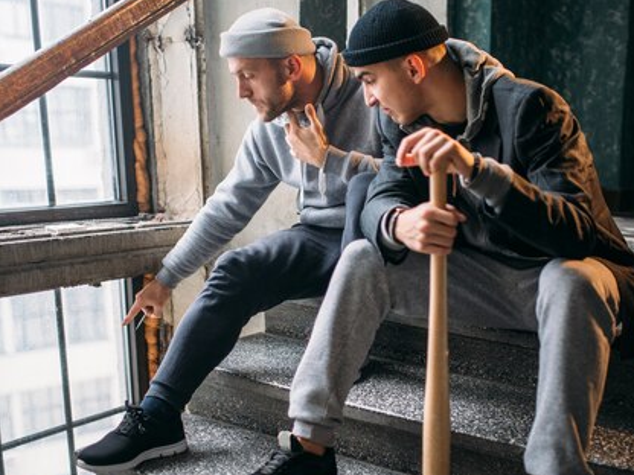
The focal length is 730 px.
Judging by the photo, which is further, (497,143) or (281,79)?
(281,79)

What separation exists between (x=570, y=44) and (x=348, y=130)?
1799mm

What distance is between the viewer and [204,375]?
2.08 m

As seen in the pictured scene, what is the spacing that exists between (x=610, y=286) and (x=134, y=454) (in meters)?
1.31

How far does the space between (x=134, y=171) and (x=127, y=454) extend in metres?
1.62

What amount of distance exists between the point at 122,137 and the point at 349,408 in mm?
1837

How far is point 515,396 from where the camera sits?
6.47 feet

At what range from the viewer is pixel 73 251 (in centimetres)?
281

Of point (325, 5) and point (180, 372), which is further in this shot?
point (325, 5)

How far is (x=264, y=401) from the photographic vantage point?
224cm

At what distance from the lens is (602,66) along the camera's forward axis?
11.5 ft

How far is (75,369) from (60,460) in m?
0.40

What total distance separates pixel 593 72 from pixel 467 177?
244 cm

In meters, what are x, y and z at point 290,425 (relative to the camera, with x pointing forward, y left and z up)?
(2.19, 0.08, -0.56)

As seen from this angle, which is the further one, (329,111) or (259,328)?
(259,328)

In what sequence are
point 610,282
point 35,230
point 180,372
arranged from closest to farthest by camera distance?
point 610,282 → point 180,372 → point 35,230

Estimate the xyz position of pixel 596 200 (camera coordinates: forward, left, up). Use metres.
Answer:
(1.71, -0.67, 0.09)

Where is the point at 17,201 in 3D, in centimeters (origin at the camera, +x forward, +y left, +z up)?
(303, 118, 14)

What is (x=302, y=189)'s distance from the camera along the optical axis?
241 cm

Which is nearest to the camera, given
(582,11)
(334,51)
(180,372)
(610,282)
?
(610,282)

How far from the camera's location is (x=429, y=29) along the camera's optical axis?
1785 millimetres

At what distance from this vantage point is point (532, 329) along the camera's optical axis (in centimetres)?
178

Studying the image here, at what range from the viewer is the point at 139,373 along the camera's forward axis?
340 cm
